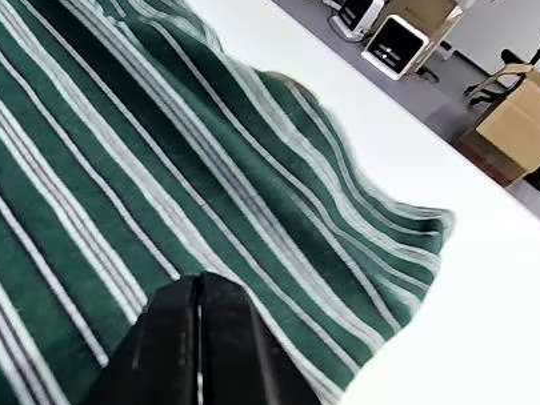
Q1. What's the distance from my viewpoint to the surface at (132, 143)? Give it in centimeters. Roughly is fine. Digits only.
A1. 19

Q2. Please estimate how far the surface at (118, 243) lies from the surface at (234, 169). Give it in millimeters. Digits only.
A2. 79

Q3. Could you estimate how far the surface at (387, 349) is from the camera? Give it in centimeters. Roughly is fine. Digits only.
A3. 19

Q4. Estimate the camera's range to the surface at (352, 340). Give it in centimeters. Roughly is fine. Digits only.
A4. 18

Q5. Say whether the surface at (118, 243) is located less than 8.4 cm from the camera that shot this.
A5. No.

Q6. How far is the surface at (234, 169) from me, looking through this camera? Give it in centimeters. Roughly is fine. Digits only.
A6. 21

